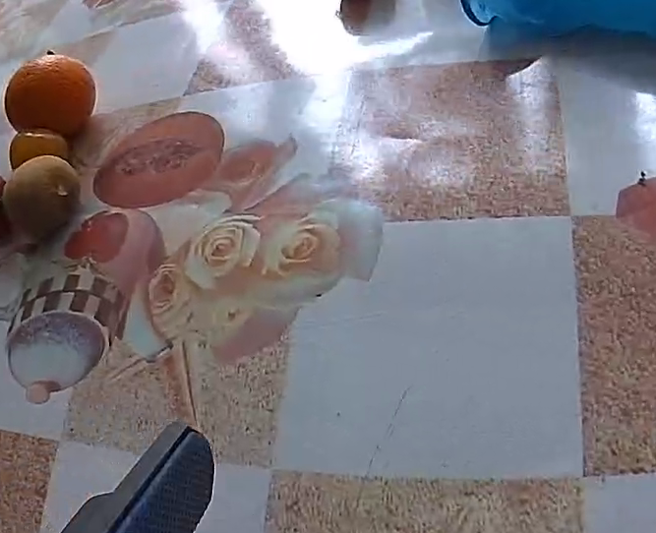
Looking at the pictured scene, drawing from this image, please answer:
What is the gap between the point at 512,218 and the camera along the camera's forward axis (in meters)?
0.144

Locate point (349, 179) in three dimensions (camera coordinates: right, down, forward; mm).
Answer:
(6, -24, 167)

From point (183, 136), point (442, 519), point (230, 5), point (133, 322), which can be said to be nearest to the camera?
point (442, 519)

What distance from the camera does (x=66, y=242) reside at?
191 millimetres

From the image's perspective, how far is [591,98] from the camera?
0.158m

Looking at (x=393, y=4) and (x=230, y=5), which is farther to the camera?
(x=230, y=5)

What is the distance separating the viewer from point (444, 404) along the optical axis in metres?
0.124

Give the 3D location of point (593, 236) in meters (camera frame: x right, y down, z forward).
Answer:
(0.063, -0.007, 0.134)

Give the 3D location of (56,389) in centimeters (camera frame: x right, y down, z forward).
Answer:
(-7.9, 3.4, 15.9)

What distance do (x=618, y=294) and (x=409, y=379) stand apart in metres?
0.051

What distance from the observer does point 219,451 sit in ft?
0.441

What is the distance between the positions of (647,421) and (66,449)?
0.469 ft

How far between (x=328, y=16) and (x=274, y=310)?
0.125m

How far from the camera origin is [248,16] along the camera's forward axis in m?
0.235

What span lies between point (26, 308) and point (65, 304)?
0.019 meters

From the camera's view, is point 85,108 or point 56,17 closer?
point 85,108

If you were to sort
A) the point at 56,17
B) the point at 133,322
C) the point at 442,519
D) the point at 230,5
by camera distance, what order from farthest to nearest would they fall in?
the point at 56,17
the point at 230,5
the point at 133,322
the point at 442,519

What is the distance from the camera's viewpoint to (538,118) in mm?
159

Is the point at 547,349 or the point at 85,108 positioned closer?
the point at 547,349

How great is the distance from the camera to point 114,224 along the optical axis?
0.188 metres

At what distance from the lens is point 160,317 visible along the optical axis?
0.527 ft

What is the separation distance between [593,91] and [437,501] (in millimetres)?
122
